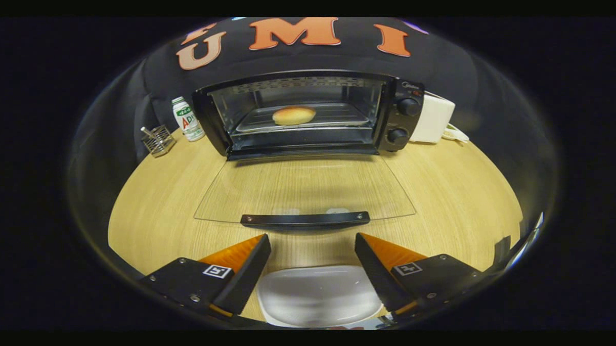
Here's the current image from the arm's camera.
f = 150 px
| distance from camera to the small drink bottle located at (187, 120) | 12.4in |
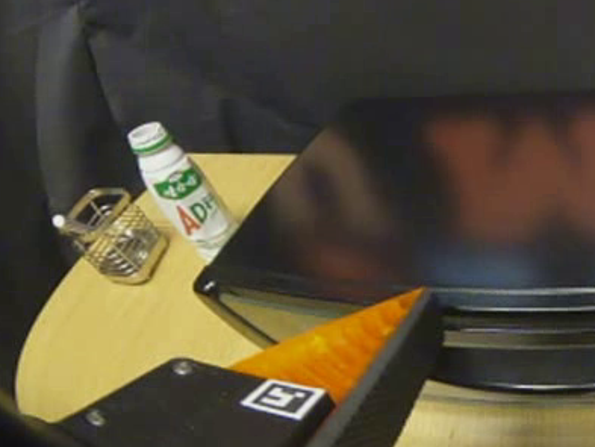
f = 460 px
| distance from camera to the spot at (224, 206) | 20.6in |
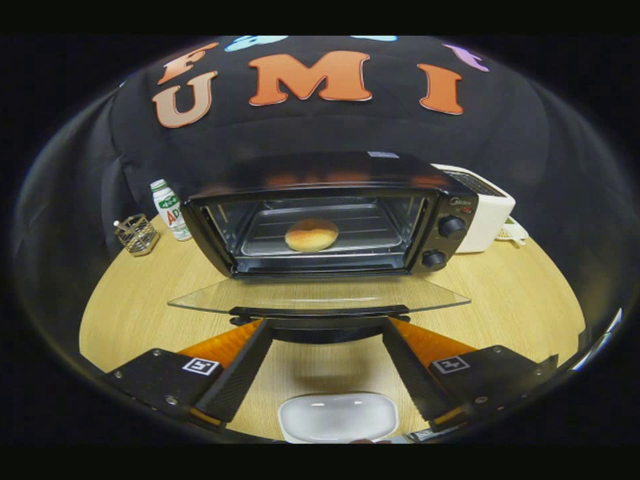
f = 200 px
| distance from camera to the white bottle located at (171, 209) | 14.1in |
